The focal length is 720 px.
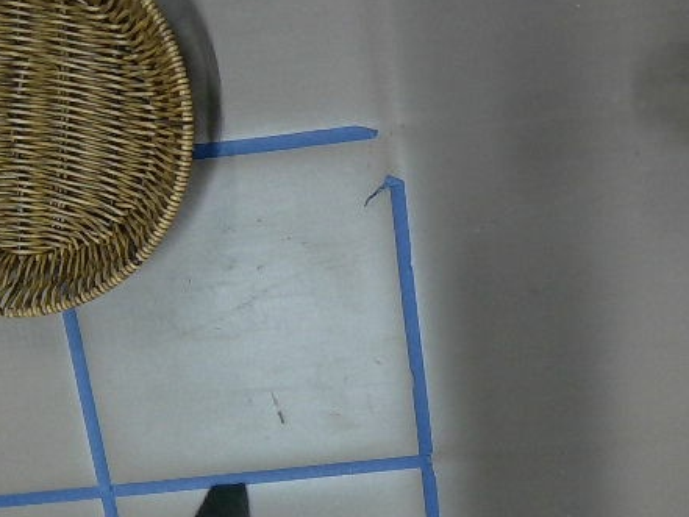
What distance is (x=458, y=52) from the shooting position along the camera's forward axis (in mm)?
460

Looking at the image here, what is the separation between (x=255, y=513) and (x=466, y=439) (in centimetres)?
16.2

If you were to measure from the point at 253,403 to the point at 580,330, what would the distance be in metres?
0.23

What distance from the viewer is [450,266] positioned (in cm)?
48.5

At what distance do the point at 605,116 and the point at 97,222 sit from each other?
0.34 m

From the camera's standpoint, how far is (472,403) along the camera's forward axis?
1.643 ft

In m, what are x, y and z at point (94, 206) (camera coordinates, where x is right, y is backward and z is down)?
(-0.165, -0.493, -0.034)

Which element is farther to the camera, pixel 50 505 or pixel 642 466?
pixel 50 505

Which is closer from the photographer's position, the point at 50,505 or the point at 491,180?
the point at 491,180

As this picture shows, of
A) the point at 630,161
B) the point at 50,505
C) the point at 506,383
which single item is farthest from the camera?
the point at 50,505

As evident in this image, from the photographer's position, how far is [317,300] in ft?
1.63

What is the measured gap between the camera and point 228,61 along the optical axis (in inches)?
18.60

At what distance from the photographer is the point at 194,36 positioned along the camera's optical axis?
0.47 m

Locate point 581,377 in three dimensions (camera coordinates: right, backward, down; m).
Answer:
(0.165, -0.491, 0.083)

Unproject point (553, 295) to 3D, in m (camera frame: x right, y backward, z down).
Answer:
(0.142, -0.483, 0.026)

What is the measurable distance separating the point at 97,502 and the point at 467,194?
34.5 cm

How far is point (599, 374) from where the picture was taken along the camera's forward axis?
0.49m

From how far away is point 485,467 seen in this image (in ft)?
1.67

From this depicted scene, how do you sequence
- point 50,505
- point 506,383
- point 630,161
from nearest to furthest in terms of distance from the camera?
point 630,161 < point 506,383 < point 50,505

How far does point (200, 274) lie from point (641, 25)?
1.085 ft

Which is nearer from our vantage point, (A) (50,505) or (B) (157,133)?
(B) (157,133)

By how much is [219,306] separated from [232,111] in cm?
13.2

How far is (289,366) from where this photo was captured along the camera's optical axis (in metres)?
0.51
